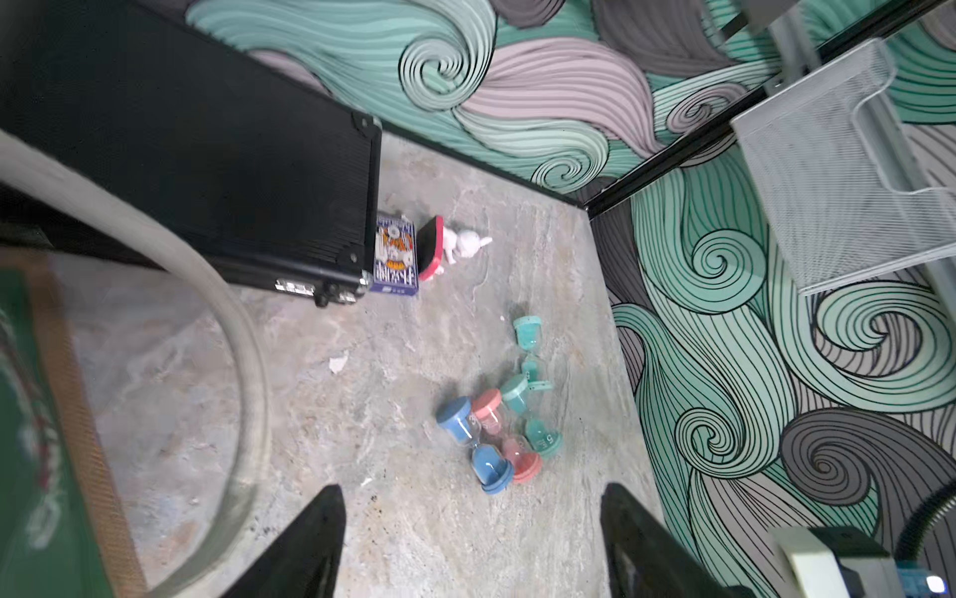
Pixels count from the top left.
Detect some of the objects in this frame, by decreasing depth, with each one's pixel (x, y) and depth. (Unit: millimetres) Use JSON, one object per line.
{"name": "white animal figurine", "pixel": [466, 243], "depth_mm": 460}
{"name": "white mesh basket", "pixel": [835, 218], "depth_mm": 452}
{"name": "red and black object", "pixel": [429, 236], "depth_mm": 427}
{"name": "black case", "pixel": [273, 180], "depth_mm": 302}

